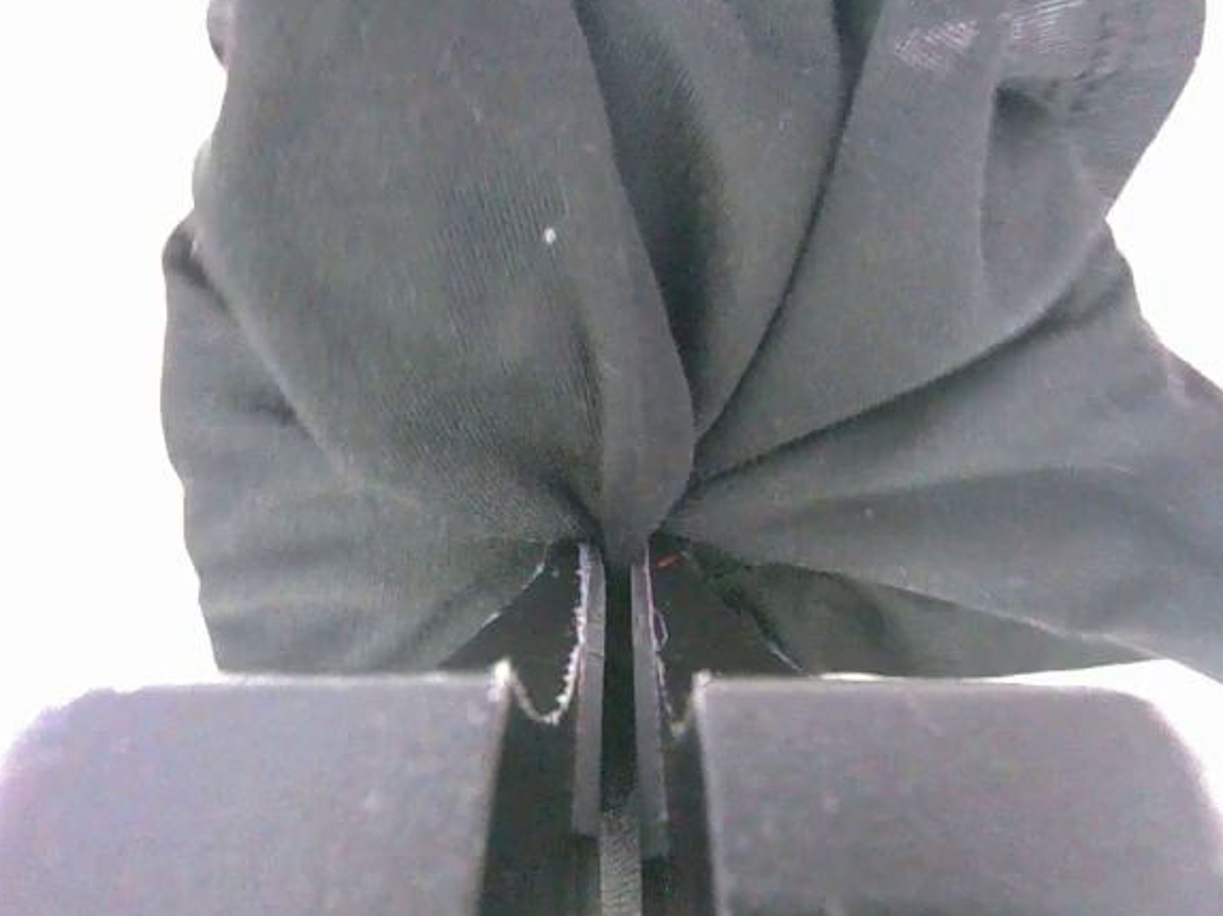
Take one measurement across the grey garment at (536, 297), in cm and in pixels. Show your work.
True span ~ 17.0 cm
Edges: (171, 297), (1134, 297)
Span in pixels = 1134 - 171 = 963 px
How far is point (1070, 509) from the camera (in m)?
0.149
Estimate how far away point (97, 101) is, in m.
0.154
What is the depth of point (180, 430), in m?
0.147
